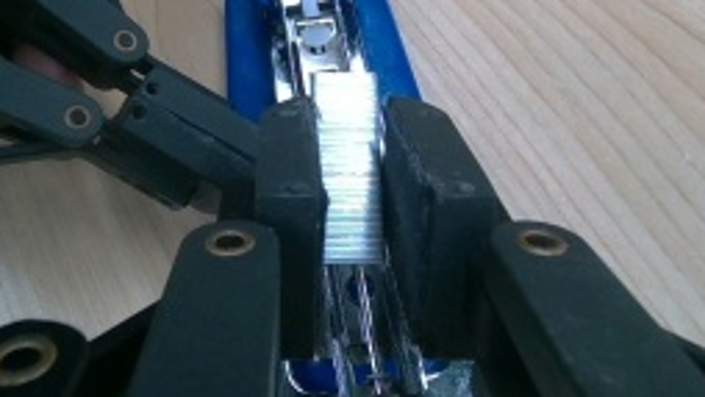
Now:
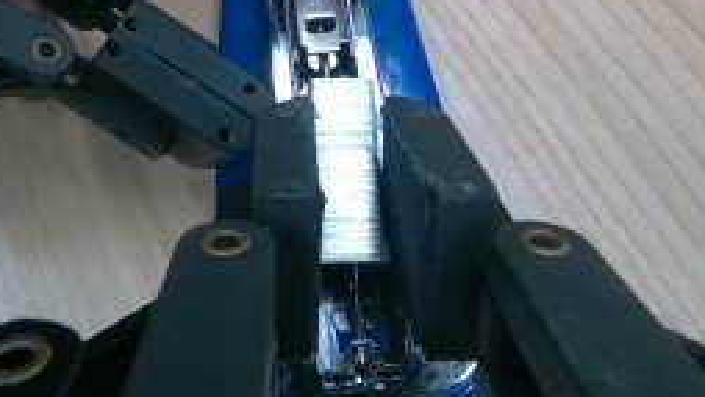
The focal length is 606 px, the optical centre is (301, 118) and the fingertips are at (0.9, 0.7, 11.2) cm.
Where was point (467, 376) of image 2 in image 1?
out of view
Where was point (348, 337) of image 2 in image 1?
[363, 370]
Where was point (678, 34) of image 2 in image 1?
[651, 68]
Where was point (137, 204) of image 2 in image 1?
[156, 248]
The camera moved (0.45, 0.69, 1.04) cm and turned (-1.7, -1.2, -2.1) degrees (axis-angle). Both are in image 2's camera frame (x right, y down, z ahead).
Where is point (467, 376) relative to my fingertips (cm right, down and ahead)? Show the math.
Match in image 1: out of view, so can't triangulate
Depth ≈ 11.3 cm
Right of the camera = (x - centre x) * depth / focal length = (467 - 301) * 11.3 / 606 = 3.1 cm
Down from the camera = (y - centre y) * depth / focal length = (376 - 118) * 11.3 / 606 = 4.8 cm
From the fingertips = (right, down, depth) - fingertips = (3.1, 4.8, 11.3) - (0.9, 0.7, 11.2) = (2.2, 4.1, 0.1) cm
Would closing now pinch that exact spot? no
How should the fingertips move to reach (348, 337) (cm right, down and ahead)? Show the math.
Match in image 1: (363, 370)
Lens distortion: small
Without the rotation = (363, 370) rotated by (1.7, 1.2, 2.1) degrees = (366, 352)
Parallax in x = 366 - 348 = 18 px
Pixels from centre = 366 - 301 = 65 px
Depth = (focal length * move right - pixels from centre * move ahead) / parallax = (606 * 0.45 - 65 * 1.04) / 18 = (272.7 - 67.6) / 18 = 205.1 / 18 = 11.4 cm
Right of the camera = (x - centre x) * depth / focal length = (348 - 301) * 11.4 / 606 = 0.9 cm
Down from the camera = (y - centre y) * depth / focal length = (337 - 118) * 11.4 / 606 = 4.1 cm
From the fingertips = (right, down, depth) - fingertips = (0.9, 4.1, 11.4) - (0.9, 0.7, 11.2) = (0.0, 3.4, 0.2) cm
Would closing now pinch that exact spot? no
